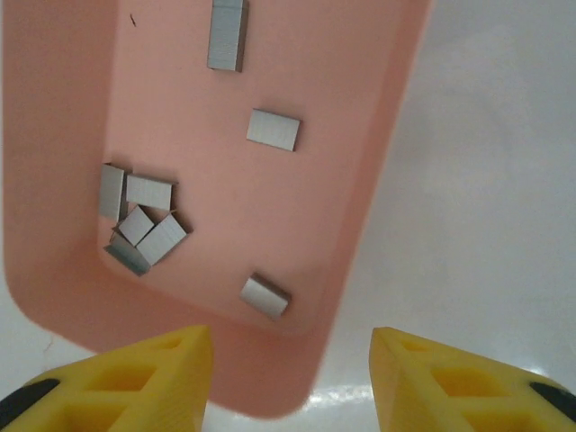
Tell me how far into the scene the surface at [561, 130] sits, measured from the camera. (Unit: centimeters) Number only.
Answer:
11.8
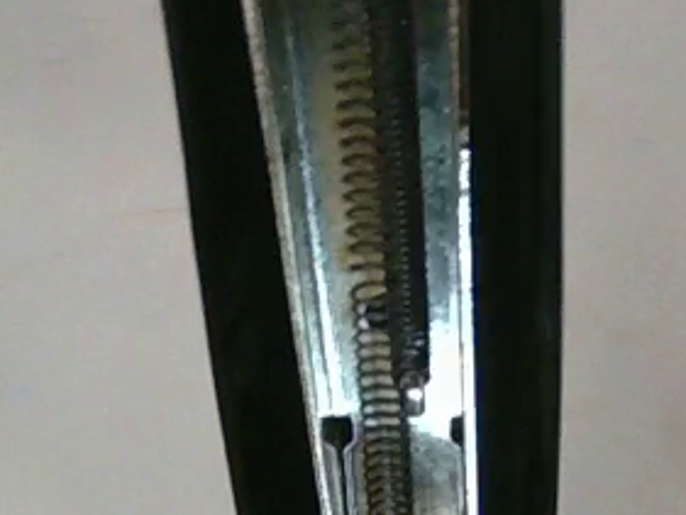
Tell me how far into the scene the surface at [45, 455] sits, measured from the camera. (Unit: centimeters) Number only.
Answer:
22.5
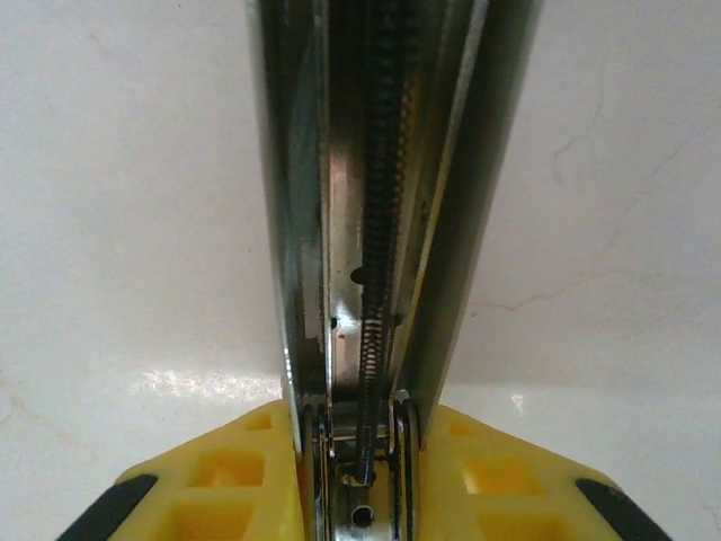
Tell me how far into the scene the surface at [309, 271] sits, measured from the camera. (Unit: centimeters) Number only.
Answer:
6.5
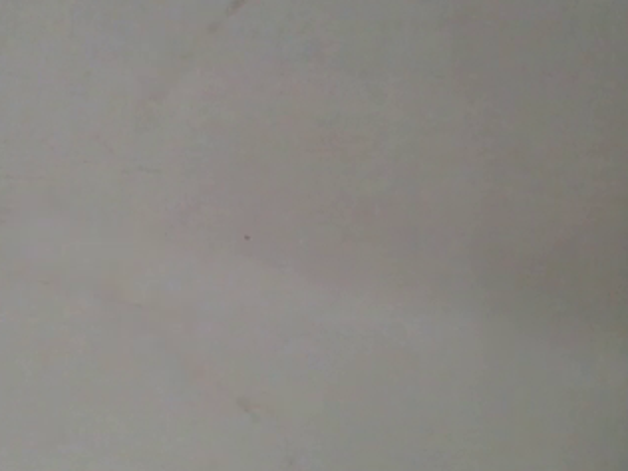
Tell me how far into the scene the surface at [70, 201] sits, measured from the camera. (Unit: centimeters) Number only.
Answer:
20.0
